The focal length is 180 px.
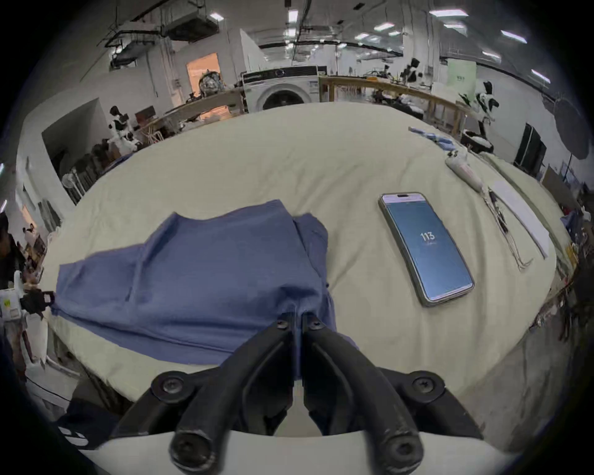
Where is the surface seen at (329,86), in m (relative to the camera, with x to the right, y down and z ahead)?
(0.273, -1.264, 1.101)

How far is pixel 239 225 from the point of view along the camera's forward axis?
0.180 meters

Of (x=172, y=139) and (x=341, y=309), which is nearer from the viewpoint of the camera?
(x=341, y=309)

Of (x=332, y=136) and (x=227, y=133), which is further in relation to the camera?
(x=227, y=133)

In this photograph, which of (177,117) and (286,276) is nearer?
(286,276)

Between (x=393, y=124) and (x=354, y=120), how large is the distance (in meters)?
0.142

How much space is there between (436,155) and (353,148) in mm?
230

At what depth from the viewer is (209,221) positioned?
7.45 inches

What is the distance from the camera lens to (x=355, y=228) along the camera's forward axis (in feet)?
0.629

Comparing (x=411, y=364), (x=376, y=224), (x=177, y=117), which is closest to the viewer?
(x=411, y=364)

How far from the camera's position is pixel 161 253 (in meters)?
0.162

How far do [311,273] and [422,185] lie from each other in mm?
249

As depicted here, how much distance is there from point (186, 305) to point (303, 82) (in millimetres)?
1547

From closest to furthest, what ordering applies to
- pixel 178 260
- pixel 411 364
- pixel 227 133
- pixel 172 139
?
pixel 411 364, pixel 178 260, pixel 227 133, pixel 172 139

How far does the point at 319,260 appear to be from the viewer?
15.2 centimetres

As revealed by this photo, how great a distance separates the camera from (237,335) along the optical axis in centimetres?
11.2

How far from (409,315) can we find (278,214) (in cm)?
16.4

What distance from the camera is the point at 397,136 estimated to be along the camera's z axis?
39.0 cm

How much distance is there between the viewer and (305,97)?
1120 millimetres

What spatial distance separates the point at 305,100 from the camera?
1.142 meters

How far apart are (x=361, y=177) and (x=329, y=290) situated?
0.192 meters

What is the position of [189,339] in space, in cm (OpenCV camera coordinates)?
(-8.5, 8.0, 10.7)

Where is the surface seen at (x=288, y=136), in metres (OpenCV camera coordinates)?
(-0.023, -0.265, 0.410)
